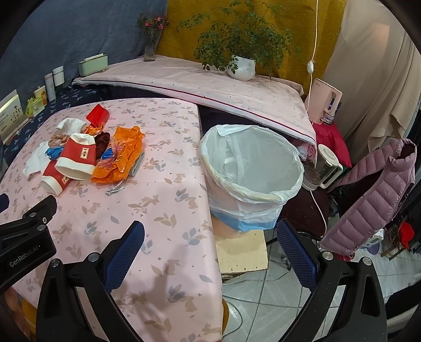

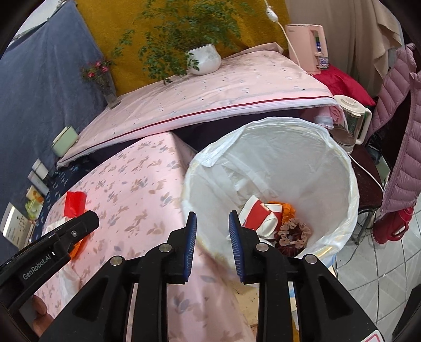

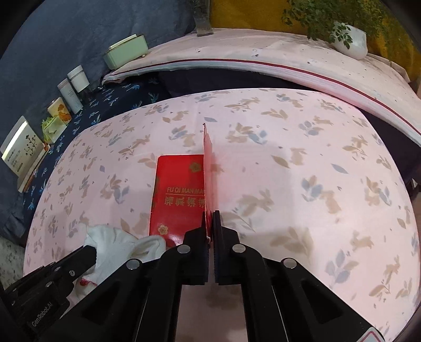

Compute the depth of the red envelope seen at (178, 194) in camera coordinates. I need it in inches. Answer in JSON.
{"estimate_in": 5.4}
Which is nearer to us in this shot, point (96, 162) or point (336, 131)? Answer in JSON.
{"estimate": "point (336, 131)"}
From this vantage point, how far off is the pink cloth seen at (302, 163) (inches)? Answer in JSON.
{"estimate_in": 5.5}
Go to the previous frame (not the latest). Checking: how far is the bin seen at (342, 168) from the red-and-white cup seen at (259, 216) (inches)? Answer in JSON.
{"estimate_in": 8.4}
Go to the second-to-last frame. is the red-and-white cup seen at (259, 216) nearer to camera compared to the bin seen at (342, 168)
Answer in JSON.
{"estimate": false}
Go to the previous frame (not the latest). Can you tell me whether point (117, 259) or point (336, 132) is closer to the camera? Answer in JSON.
{"estimate": "point (117, 259)"}
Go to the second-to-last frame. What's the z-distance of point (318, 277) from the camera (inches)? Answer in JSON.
{"estimate_in": 2.0}
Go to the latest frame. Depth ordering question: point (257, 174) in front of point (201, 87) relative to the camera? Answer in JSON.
{"estimate": true}
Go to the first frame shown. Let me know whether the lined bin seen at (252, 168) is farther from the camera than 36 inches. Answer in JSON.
{"estimate": false}
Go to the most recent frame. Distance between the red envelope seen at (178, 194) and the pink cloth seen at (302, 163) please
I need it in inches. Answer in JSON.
{"estimate_in": 4.7}
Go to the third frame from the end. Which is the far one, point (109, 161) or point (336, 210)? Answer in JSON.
{"estimate": "point (336, 210)"}
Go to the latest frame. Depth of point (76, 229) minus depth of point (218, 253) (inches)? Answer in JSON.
{"estimate_in": 2.6}
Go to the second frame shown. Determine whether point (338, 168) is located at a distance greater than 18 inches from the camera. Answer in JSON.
{"estimate": false}
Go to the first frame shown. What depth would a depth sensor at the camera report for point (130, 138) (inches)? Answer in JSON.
{"estimate_in": 11.8}
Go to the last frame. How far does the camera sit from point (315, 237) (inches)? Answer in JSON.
{"estimate_in": 4.0}
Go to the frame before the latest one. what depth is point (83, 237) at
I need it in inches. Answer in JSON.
{"estimate_in": 4.1}
